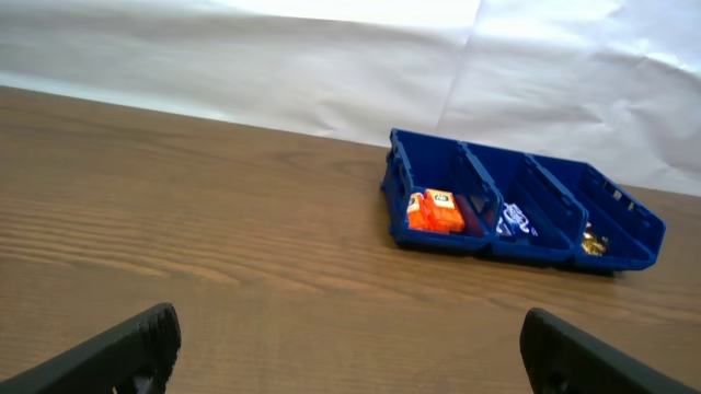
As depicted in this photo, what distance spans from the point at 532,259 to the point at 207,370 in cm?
36.1

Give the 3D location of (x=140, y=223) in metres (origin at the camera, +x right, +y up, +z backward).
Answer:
(-0.204, -0.026, -0.357)

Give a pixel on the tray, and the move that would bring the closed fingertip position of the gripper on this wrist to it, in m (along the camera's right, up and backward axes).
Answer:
[515, 180], offset (0.246, 0.061, -0.408)

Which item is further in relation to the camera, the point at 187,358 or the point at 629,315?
the point at 629,315

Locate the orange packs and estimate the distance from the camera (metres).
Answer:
(435, 210), 0.403 metres

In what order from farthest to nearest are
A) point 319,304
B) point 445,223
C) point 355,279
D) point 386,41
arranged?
point 386,41, point 445,223, point 355,279, point 319,304

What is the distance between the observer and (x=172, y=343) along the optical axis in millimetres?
97

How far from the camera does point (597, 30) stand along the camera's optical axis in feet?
1.693

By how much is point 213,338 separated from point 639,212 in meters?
0.478

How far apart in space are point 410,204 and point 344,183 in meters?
0.121

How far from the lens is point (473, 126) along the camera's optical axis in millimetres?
590

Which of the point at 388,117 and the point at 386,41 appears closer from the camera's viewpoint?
the point at 386,41

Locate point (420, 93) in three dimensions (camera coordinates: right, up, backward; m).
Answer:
(0.122, 0.165, -0.560)

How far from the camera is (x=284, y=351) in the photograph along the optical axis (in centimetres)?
26.9

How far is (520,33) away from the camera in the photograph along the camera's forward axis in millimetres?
514

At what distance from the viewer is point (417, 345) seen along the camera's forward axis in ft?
0.976

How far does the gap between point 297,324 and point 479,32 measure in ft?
1.548

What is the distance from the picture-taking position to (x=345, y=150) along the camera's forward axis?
1.952 feet

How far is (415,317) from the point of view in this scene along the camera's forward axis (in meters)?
0.321
